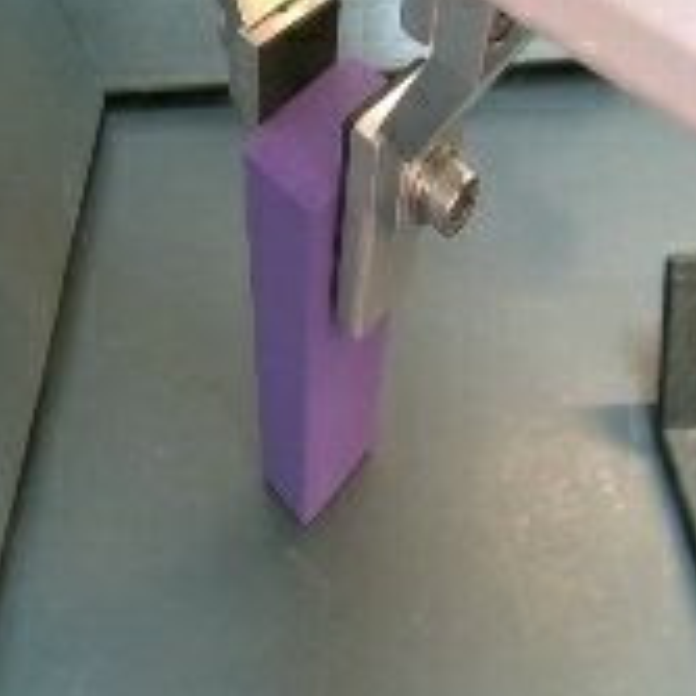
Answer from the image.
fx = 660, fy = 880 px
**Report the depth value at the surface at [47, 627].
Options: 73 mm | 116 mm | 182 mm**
182 mm

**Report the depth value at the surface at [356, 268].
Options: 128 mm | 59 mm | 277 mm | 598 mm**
128 mm

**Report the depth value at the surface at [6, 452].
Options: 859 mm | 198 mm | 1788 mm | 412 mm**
198 mm

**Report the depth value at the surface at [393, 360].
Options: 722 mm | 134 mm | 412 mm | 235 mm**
235 mm

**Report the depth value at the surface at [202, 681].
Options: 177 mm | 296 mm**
177 mm

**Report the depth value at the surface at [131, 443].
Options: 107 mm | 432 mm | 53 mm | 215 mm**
215 mm

